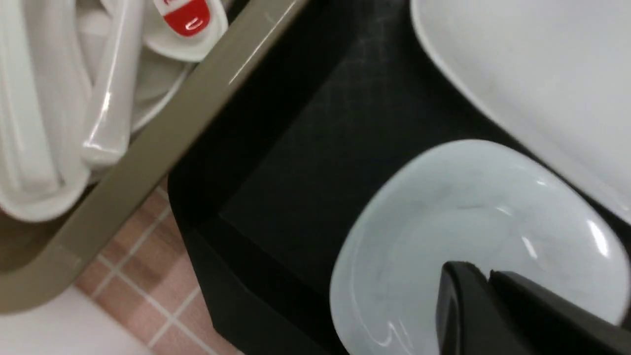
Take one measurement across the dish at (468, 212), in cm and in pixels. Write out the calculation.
True size ≈ 12.8 cm
Edges: (334, 267), (604, 221)
Size in the image = √((604 − 334)² + (267 − 221)²) = 274 px
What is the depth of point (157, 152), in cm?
14.5
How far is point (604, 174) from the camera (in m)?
0.23
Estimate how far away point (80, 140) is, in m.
0.16
